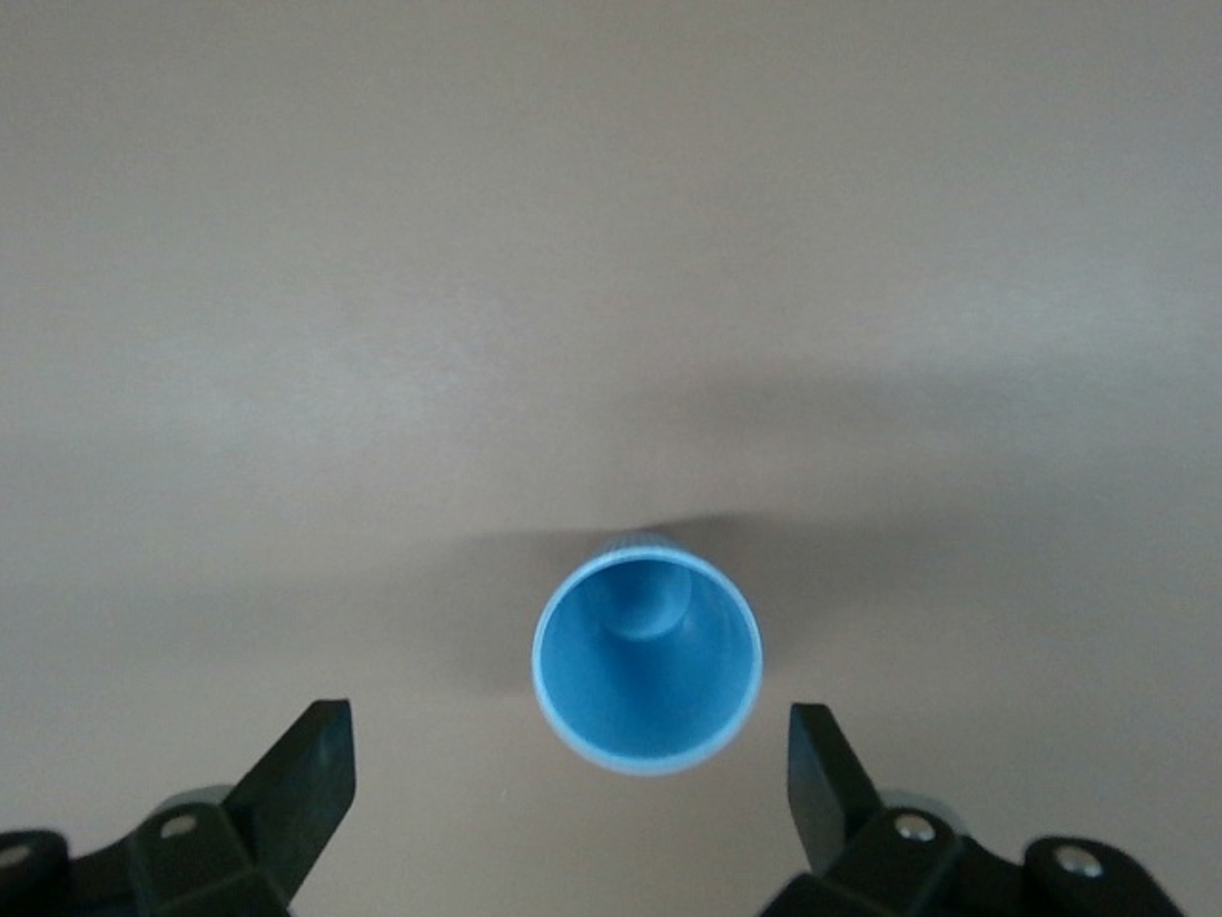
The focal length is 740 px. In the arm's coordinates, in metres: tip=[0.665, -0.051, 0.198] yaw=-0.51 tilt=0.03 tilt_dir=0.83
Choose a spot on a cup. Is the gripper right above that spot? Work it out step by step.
Cup: pixel (644, 660)
Going straight down, the gripper lands at: (594, 569)
Offset right in the picture ≈ 0.023 m
Offset up in the picture ≈ -0.042 m
Picture right, in the arm's axes = (cos(yaw), sin(yaw)) = (cos(-0.51), sin(-0.51)) = (0.873, -0.488)
Picture up, in the arm's axes = (-sin(yaw), cos(yaw)) = (0.488, 0.873)
Move = offset right · picture right + offset up · picture up = 0.023 · (0.873, -0.488) + (-0.042) · (0.488, 0.873) = (0.000, -0.048) m
Target = tip + move = (0.665, -0.051) + (0.000, -0.048) = (0.665, -0.099) m
Distance to move = √(0.000² + (-0.048)²) = 0.048 m
Lined up (within 0.02 m)? 0.048 ≥ 0.02, so no
